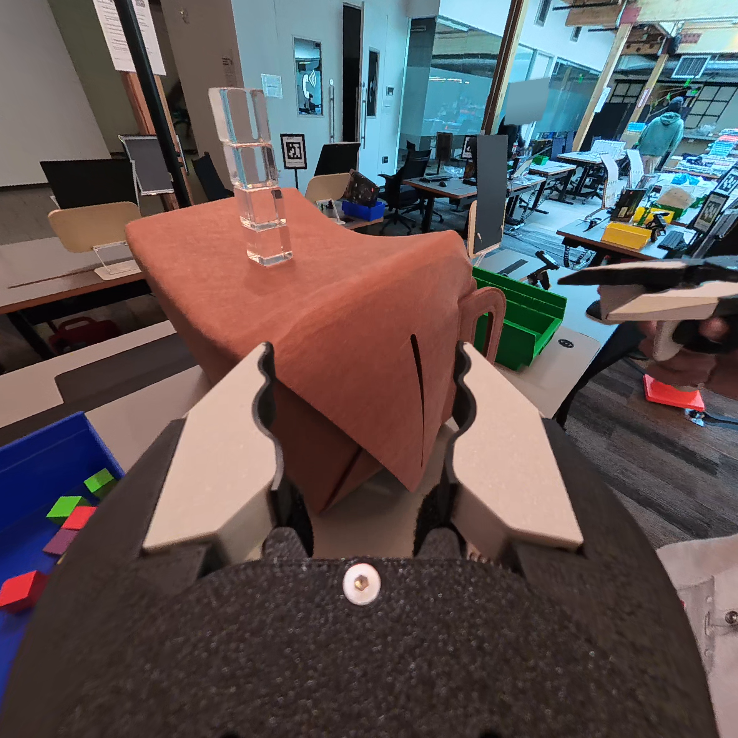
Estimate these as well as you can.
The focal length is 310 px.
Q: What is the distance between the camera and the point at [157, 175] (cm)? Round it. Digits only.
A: 201
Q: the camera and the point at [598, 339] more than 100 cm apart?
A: yes
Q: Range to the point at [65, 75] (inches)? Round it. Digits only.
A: 175
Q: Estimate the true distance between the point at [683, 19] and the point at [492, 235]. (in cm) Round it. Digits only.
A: 657
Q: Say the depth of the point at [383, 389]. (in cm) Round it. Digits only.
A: 27
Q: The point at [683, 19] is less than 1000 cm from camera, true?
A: yes
